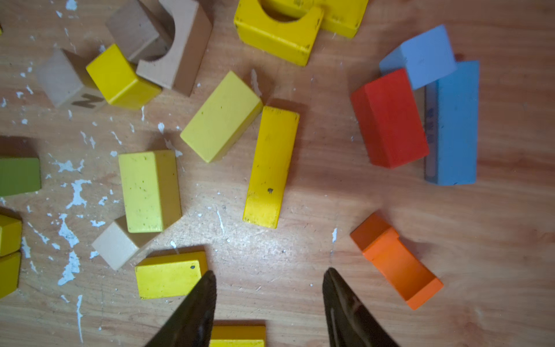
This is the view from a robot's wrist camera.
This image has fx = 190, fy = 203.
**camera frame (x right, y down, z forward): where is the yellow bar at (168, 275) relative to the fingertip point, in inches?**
(-3.6, 1.4, 3.0)

